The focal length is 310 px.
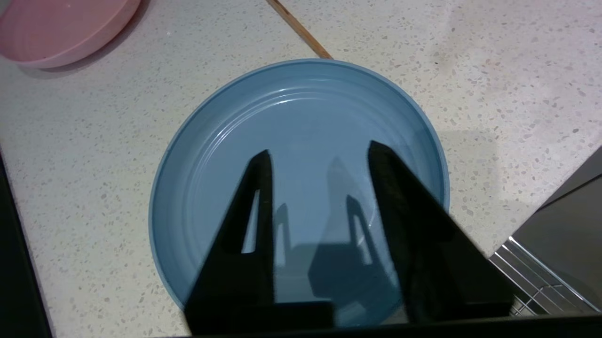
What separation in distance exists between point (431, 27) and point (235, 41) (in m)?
0.179

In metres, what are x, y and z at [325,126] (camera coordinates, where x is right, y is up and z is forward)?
(0.018, 0.034, 0.231)

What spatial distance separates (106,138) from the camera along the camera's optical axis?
0.983 ft

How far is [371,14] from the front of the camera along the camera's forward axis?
0.904ft

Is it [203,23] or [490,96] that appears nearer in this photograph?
[490,96]

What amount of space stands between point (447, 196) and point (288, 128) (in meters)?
0.124

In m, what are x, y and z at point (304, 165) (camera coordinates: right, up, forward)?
(0.002, 0.004, 0.224)

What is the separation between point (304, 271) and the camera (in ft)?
0.640

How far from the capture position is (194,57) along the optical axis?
1.012 ft

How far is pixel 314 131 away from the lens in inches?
9.12

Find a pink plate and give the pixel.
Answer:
(61, 27)

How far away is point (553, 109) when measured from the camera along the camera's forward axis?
7.82 inches

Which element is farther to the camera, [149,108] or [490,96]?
[149,108]

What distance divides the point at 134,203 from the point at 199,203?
0.072 meters

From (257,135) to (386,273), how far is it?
138 millimetres

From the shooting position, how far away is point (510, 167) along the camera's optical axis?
0.629 ft

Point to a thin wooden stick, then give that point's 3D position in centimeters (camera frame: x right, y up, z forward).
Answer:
[298, 28], at (-0.3, 13.4, 28.5)

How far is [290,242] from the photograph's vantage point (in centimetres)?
20.5
